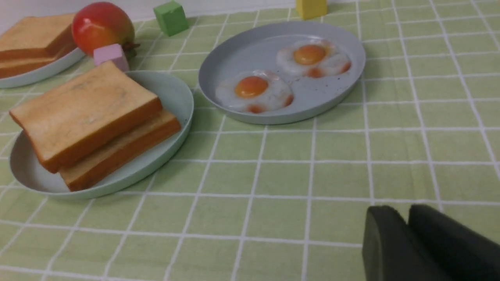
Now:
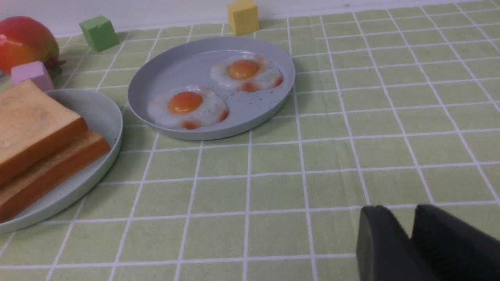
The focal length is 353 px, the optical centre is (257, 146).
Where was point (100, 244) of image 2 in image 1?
[171, 216]
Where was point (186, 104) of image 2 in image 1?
[252, 88]
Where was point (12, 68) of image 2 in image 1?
[94, 50]
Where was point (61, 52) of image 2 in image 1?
[136, 36]
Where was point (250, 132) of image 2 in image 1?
[315, 119]
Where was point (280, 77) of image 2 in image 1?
[348, 63]
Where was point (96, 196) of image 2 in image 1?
[167, 171]
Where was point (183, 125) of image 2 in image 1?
[248, 109]
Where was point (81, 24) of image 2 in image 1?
[155, 9]
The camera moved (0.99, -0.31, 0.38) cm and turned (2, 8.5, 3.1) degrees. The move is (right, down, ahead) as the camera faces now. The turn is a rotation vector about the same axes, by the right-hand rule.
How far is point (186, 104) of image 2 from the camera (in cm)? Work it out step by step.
In image 1: (252, 88)
Lens distortion: small
Without the rotation = (252, 88) rotated by (-2, -8.5, -3.1) degrees = (196, 102)
Disparity in x = 196 − 186 = 10 px
Pixels from centre = 196 − 257 = -61 px
Depth = (focal length × move right − pixels from centre × move ahead) ÷ disparity = (353 × 0.99 − (-61) × 0.38) ÷ 10 = (349.47 − (-23.18)) ÷ 10 = 372.65 ÷ 10 = 37.3 cm
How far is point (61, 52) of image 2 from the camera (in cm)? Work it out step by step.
In image 1: (136, 36)
Lens distortion: small
Without the rotation = (136, 36) rotated by (-2, -8.5, -3.1) degrees = (70, 51)
Disparity in x = 70 − 61 = 9 px, too small to triangulate
Depth ≈ 51.7 cm
